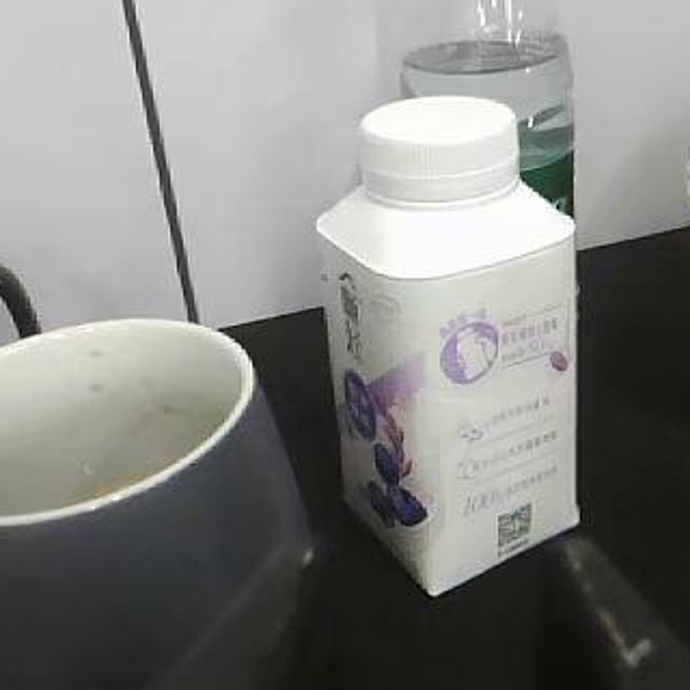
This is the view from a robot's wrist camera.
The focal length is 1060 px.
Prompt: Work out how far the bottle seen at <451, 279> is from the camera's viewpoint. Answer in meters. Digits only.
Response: 0.25

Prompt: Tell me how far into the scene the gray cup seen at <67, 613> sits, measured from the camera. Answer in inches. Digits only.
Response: 8

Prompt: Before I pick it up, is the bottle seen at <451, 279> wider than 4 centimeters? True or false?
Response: true

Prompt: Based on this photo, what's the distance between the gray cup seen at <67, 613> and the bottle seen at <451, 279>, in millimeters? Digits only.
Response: 110

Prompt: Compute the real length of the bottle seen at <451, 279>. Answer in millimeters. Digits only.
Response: 124

